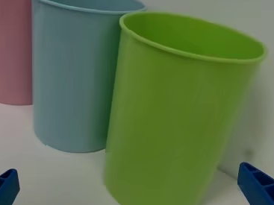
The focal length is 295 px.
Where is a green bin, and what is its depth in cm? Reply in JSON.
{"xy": [178, 116], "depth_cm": 29.3}
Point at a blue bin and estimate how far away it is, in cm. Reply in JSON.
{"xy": [74, 68], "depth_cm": 38.4}
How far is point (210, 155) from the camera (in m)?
0.326
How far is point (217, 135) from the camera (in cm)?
31.3
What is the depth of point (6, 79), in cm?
51.6
